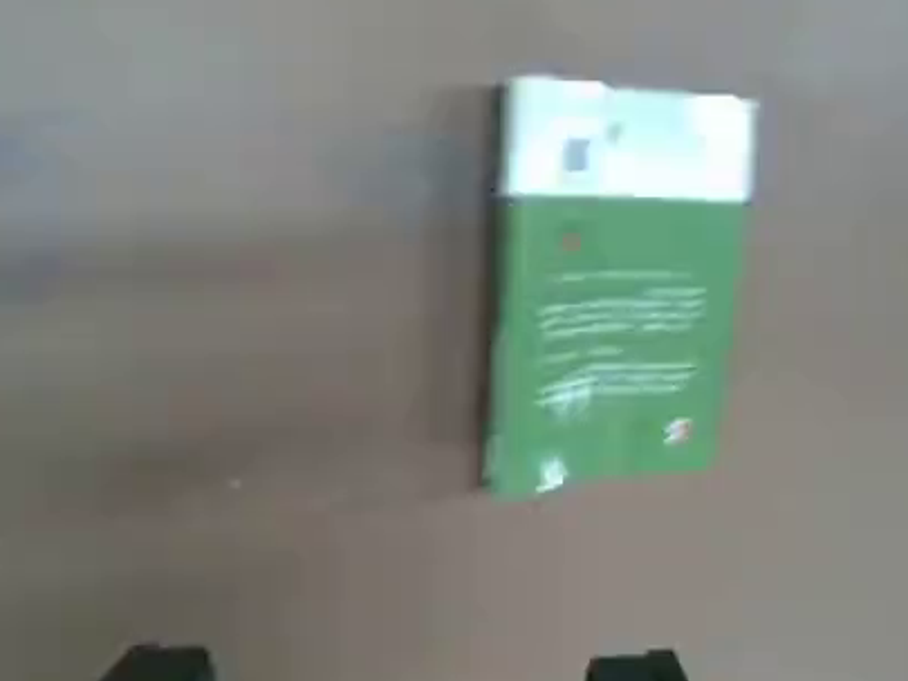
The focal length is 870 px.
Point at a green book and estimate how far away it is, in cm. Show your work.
Pixel: (624, 287)
Edge pixels: (610, 477), (630, 87)
Span in the image = √((630 - 610)² + (477 - 87)²) = 391 px
True span ≈ 24.0 cm
Distance = focal length · true span / span in the image = 870 · 24.0 / 391 = 53.4 cm
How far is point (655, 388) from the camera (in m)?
0.562
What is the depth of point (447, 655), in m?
0.573
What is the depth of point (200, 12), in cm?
42.1
